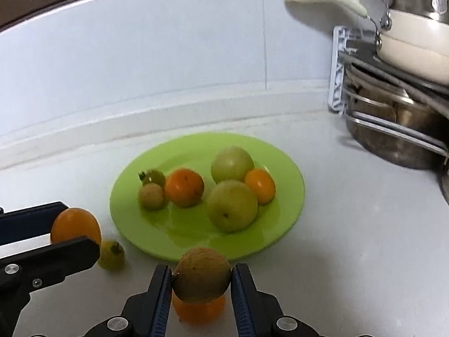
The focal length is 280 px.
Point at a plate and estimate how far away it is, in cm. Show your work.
Pixel: (279, 169)
Endpoints: (109, 199), (305, 193)
Apparent size = √((305 − 109)² + (199 − 193)²) = 196 px
Actual size ≈ 21.6 cm
Depth = focal length × actual size ÷ apparent size = 280 × 21.6 ÷ 196 = 30.9 cm
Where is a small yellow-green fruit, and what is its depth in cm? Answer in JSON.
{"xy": [112, 255], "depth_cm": 24.0}
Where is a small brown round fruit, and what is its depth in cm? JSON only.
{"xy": [201, 282], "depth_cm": 11.1}
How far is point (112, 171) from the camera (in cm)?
38.2
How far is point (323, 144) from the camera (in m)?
0.382
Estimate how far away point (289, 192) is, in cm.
28.3
